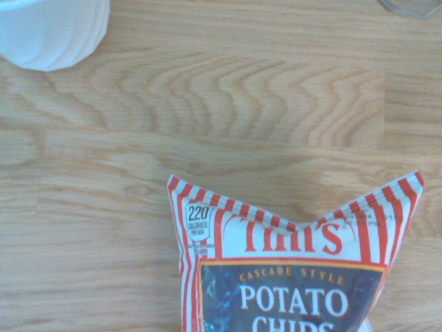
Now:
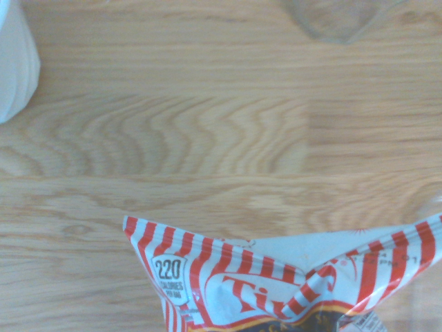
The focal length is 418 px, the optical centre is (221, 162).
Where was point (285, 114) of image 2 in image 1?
[361, 85]
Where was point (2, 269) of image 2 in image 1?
[54, 227]
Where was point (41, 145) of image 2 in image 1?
[105, 96]
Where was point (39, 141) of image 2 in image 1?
[103, 92]
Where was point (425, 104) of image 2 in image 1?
out of view
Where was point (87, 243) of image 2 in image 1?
[148, 205]
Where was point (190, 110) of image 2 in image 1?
[263, 73]
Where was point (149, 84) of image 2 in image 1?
[222, 42]
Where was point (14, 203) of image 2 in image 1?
[72, 156]
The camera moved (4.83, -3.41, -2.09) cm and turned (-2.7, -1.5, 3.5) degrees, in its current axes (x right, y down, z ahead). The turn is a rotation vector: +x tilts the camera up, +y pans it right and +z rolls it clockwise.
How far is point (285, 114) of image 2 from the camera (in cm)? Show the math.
In image 1: (361, 85)
Lens distortion: small
Corrected for the turn = (361, 85) rotated by (2.7, 1.5, -3.5) degrees = (369, 55)
Parallax in x = 369 - 285 = 84 px
Pixels from centre = 369 - 221 = 148 px
Depth = (focal length * move right - pixels from centre * move ahead) / parallax = (418 * 4.83 - 148 * (-2.09)) / 84 = (2018.94 - (-309.32)) / 84 = 2328.26 / 84 = 27.7 cm
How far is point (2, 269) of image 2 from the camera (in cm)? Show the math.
In image 1: (54, 227)
Lens distortion: small
Corrected for the turn = (54, 227) rotated by (2.7, 1.5, -3.5) degrees = (71, 216)
Parallax in x = 71 - 2 = 69 px
Pixels from centre = 71 - 221 = -150 px
Depth = (focal length * move right - pixels from centre * move ahead) / parallax = (418 * 4.83 - (-150) * (-2.09)) / 69 = (2018.94 - 313.5) / 69 = 1705.44 / 69 = 24.7 cm
